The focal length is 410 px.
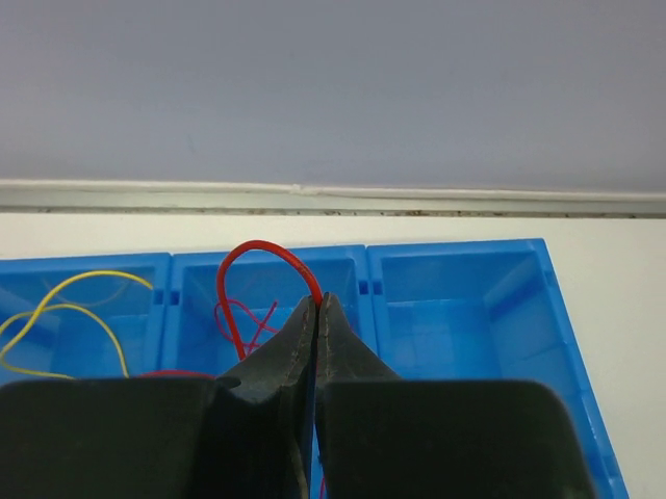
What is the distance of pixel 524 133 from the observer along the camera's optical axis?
1.371 ft

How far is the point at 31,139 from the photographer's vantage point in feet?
1.343

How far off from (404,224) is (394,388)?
1.492ft

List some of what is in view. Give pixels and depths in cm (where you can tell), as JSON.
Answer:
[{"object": "red wire", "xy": [269, 247]}, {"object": "bin", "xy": [468, 311], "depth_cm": 42.8}]

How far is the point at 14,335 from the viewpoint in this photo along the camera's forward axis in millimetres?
328

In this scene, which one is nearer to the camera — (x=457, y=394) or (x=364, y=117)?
(x=457, y=394)

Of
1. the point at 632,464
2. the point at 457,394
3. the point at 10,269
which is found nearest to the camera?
the point at 457,394

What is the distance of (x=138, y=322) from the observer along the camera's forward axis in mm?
395

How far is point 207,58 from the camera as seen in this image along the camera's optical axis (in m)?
0.328

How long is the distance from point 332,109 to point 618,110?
0.276 metres

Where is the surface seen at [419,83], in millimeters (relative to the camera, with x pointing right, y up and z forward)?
(74, 147, 356)

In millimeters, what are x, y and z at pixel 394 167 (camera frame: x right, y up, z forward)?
(68, 96, 469)

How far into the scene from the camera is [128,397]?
0.033m

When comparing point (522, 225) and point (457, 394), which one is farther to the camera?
point (522, 225)

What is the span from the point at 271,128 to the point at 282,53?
0.090 m

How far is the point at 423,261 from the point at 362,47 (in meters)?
0.178

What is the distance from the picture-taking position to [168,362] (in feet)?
0.925

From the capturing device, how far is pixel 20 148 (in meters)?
0.420
